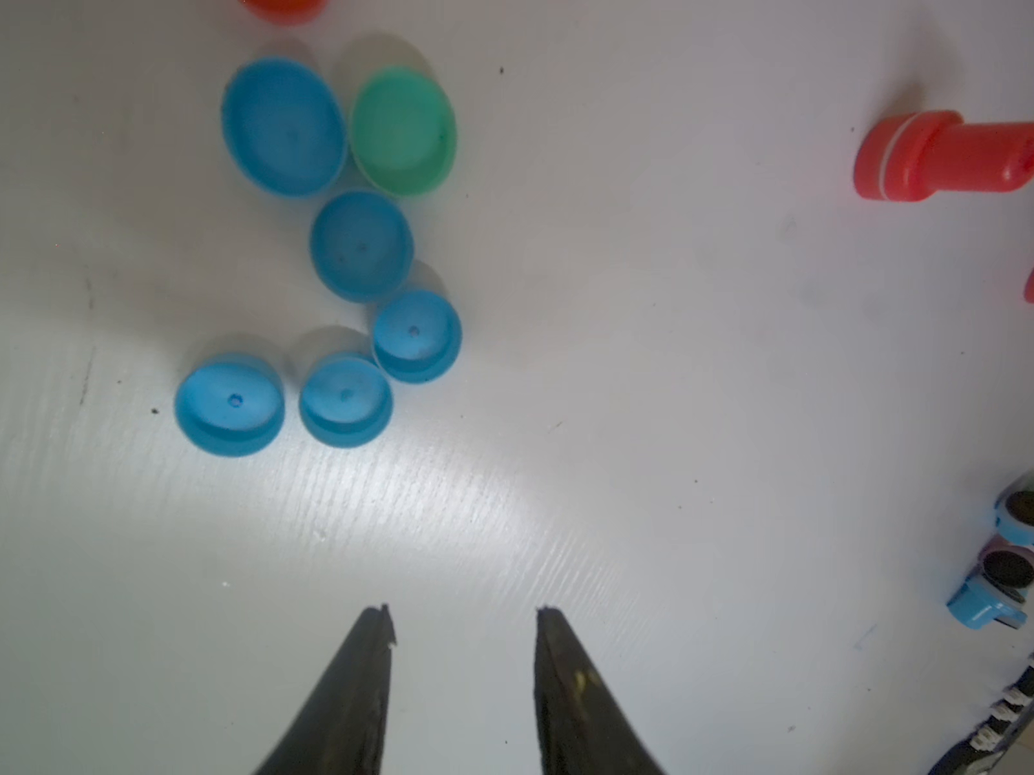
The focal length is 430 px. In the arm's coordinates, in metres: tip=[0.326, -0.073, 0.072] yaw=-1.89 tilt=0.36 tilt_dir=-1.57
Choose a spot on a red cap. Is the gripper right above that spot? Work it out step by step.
Red cap: at (923, 154)
Where the gripper would land: (404, 482)
Error right in the image ≈ 0.170 m
Error up in the image ≈ 0.096 m
Image right, in the arm's axes = (cos(yaw), sin(yaw)) = (cos(-1.89), sin(-1.89)) = (-0.314, -0.949)
Image up, in the arm's axes = (-sin(yaw), cos(yaw)) = (0.949, -0.314)
Move = error right × image right + error up × image up = 0.170 × (-0.314, -0.949) + 0.096 × (0.949, -0.314) = (0.038, -0.191) m
Goal = tip + move = (0.326, -0.073) + (0.038, -0.191) = (0.364, -0.264) m
Length of the move = √(0.038² + (-0.191)²) = 0.195 m
Lined up (within 0.02 m)? 0.195 ≥ 0.02, so no
